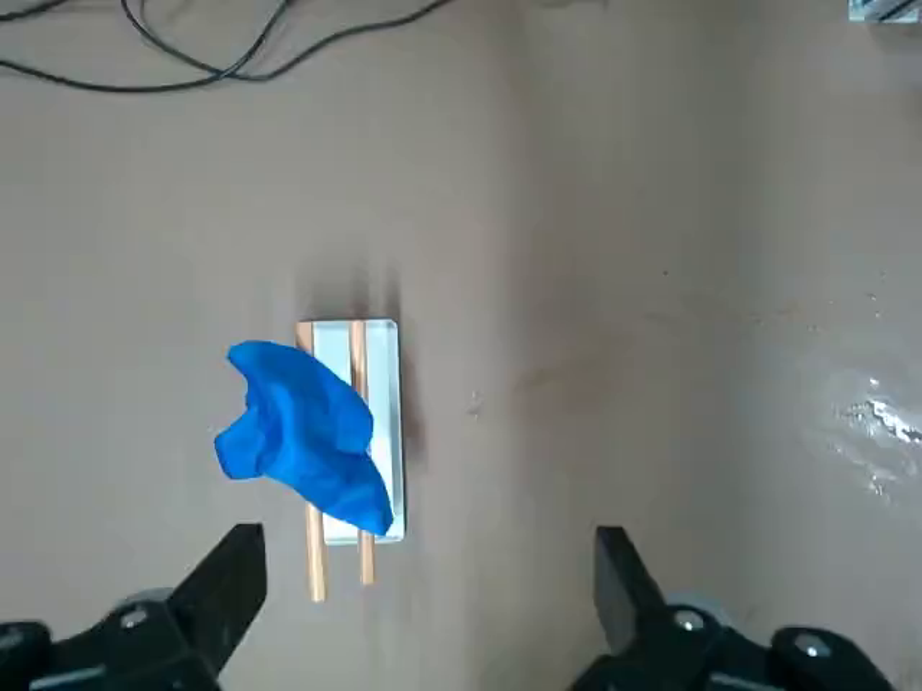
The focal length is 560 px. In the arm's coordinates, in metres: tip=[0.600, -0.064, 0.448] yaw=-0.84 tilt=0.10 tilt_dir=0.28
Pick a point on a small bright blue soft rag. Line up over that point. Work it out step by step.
Small bright blue soft rag: at (303, 435)
Going straight down, the gripper lands at: (444, 385)
Gap right in the image ≈ -0.106 m
Gap up in the image ≈ -0.021 m
Image right, in the arm's axes = (cos(yaw), sin(yaw)) = (cos(-0.84), sin(-0.84)) = (0.667, -0.745)
Image up, in the arm's axes = (-sin(yaw), cos(yaw)) = (0.745, 0.667)
Move = gap right × image right + gap up × image up = -0.106 × (0.667, -0.745) + (-0.021) × (0.745, 0.667) = (-0.086, 0.065) m
Goal = tip + move = (0.600, -0.064) + (-0.086, 0.065) = (0.514, 0.001) m
Length of the move = √((-0.086)² + 0.065²) = 0.108 m
Lined up before the move (within 0.02 m)? 0.108 ≥ 0.02, so no
